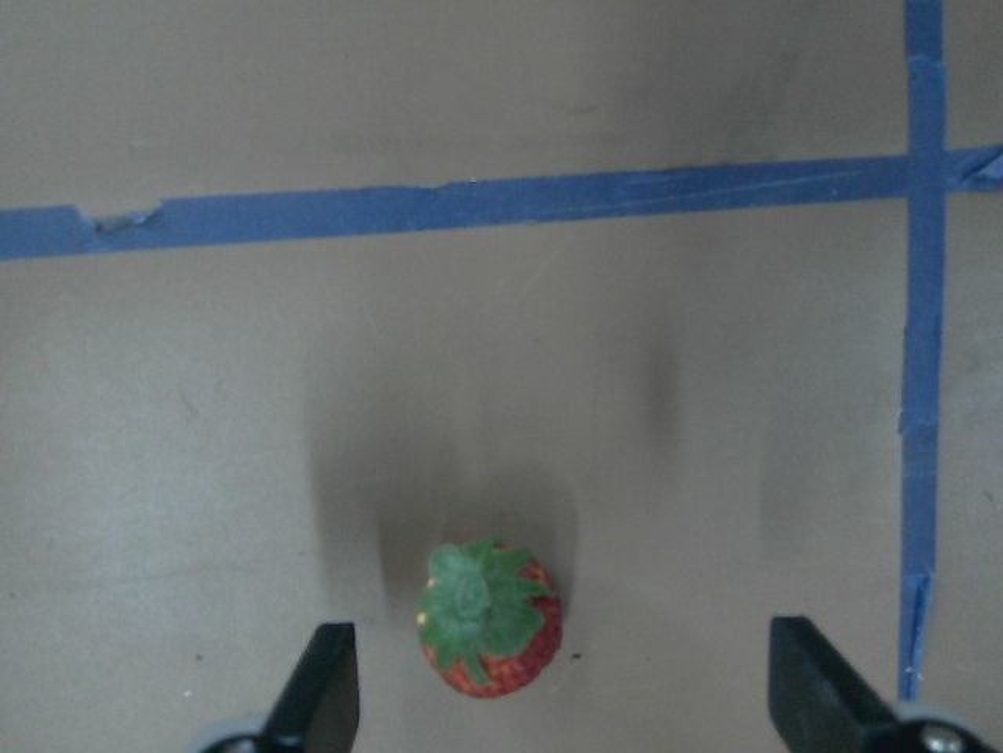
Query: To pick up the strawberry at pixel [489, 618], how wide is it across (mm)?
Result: 29
